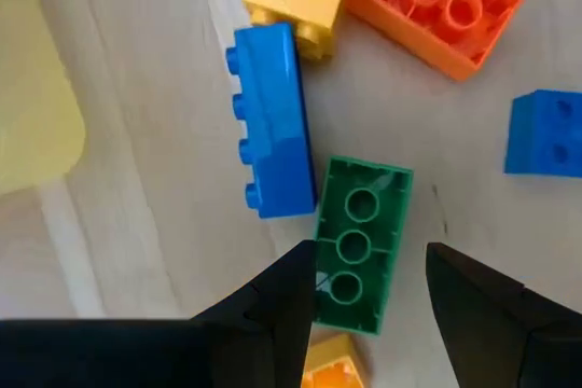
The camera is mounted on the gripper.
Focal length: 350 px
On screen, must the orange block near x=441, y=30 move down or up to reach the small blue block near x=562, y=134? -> Down.
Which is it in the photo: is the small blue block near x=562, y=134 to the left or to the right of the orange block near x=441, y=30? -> Right.
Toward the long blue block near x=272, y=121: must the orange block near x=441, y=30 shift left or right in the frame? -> Left.
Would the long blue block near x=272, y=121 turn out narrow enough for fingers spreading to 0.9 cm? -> Nope.
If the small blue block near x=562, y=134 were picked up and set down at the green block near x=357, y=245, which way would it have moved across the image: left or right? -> Left.
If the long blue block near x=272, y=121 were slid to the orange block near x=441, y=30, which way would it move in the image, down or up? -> Up.
